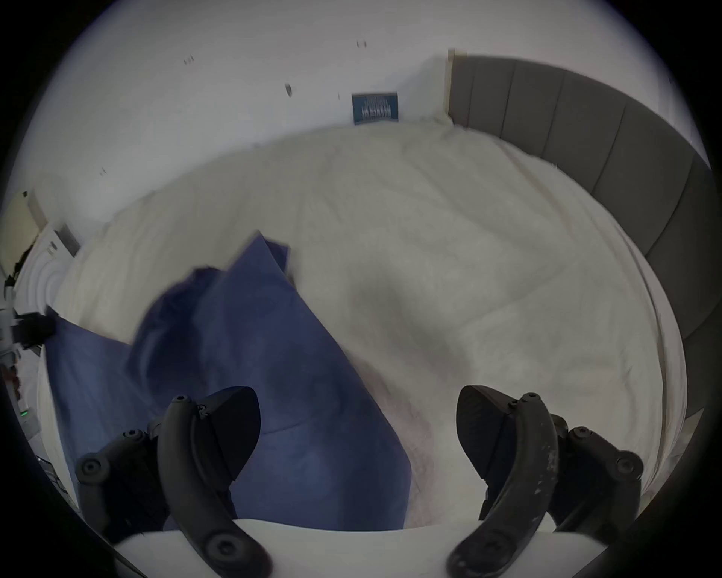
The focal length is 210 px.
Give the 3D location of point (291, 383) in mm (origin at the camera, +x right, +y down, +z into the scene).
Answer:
(-47, 63, 131)

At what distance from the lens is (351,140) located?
1.446 ft

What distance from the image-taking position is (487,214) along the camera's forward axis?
0.224 metres

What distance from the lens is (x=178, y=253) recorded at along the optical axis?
23.6 cm

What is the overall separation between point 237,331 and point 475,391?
16.8 cm

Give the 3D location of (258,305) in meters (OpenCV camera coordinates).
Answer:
(-0.084, 0.013, 0.162)

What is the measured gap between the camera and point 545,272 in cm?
16.9

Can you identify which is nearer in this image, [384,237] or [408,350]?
[408,350]

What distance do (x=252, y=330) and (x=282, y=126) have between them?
814mm

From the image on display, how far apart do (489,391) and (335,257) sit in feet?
0.547

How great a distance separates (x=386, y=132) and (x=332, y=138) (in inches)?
5.63

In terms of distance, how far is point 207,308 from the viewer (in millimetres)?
160

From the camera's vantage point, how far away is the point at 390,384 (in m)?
0.135

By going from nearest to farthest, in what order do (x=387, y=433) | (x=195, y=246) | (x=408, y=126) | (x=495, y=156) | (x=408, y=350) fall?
(x=387, y=433) < (x=408, y=350) < (x=195, y=246) < (x=495, y=156) < (x=408, y=126)

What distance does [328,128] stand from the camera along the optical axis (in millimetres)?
593

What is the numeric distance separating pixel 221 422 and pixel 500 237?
0.273 m

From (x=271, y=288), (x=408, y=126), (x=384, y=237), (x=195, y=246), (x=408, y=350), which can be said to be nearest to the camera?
(x=408, y=350)

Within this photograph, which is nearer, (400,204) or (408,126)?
(400,204)

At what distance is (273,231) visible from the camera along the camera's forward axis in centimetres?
23.5

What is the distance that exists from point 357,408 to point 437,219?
0.671ft

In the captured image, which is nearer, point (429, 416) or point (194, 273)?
point (429, 416)

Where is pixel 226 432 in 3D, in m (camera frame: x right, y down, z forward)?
(-0.053, 0.056, 0.061)

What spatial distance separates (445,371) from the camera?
136 millimetres
